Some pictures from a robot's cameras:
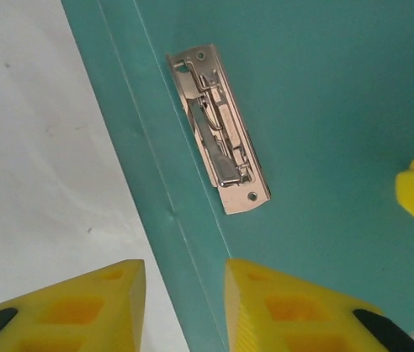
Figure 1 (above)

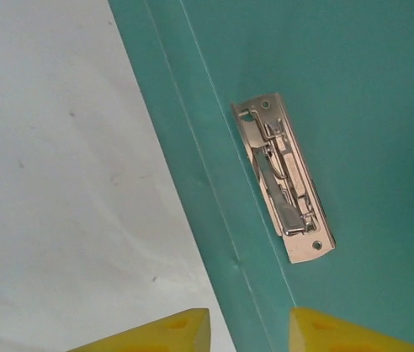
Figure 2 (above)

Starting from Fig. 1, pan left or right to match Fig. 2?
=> Left.
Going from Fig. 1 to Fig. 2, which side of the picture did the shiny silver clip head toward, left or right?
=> Right.
